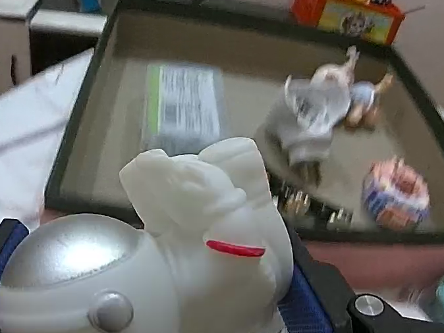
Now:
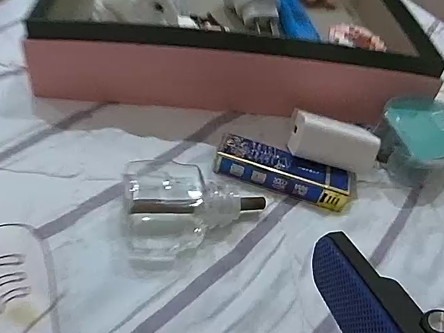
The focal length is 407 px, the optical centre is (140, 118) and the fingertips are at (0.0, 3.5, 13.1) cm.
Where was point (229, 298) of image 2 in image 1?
out of view
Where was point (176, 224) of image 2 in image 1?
out of view
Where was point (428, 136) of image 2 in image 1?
out of view
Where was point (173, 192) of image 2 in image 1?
out of view
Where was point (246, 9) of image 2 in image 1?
[296, 148]
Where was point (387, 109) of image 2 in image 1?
[440, 284]
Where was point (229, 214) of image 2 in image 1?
out of view
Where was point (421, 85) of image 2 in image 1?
out of view
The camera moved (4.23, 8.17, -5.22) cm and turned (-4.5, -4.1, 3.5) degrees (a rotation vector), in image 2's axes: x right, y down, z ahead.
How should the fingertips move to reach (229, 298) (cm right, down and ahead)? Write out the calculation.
Match in image 1: out of view, so can't triangulate
Depth by eye: about 17.0 cm
Right of the camera: about 4.1 cm
Down from the camera: about 8.2 cm
From the fingertips = (right, down, depth) - fingertips = (4.1, 8.2, 17.0) - (0.0, 3.5, 13.1) = (4.1, 4.7, 3.9) cm
Between the fingers? no
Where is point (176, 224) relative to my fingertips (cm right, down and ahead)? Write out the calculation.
Match in image 1: out of view, so can't triangulate
Depth by eye: about 19.7 cm
Right of the camera = (x - centre x) * depth / focal length = (176 - 140) * 19.7 / 407 = 1.7 cm
Down from the camera = (y - centre y) * depth / focal length = (224 - 118) * 19.7 / 407 = 5.1 cm
From the fingertips = (right, down, depth) - fingertips = (1.7, 5.1, 19.7) - (0.0, 3.5, 13.1) = (1.7, 1.6, 6.6) cm
Between the fingers? no
